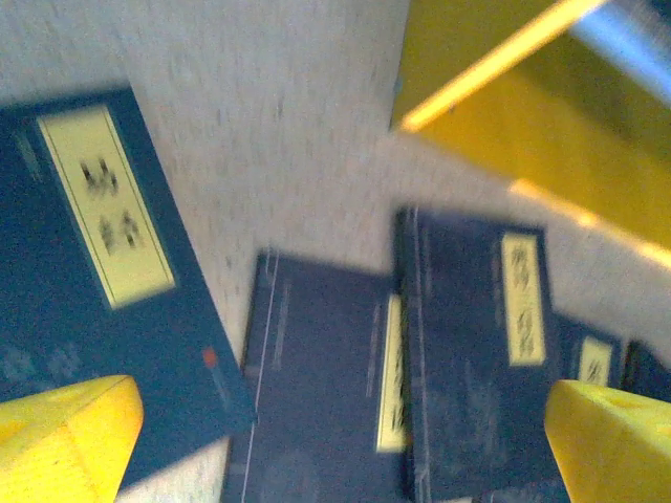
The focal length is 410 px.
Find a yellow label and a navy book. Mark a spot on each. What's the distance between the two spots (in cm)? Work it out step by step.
Yellow label: pixel (82, 138), depth ≈ 19.4 cm
Navy book: pixel (106, 293), depth ≈ 18.9 cm
Offset in the image plane ≈ 7.5 cm
Depth offset = 19.4 − 18.9 = 0.5 cm
Straight-line distance = √(offset in the image plane² + depth offset²) = √(7.5² + 0.5²) = 7.5 cm
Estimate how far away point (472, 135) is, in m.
0.321
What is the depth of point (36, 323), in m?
0.177
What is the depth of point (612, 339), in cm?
35.6
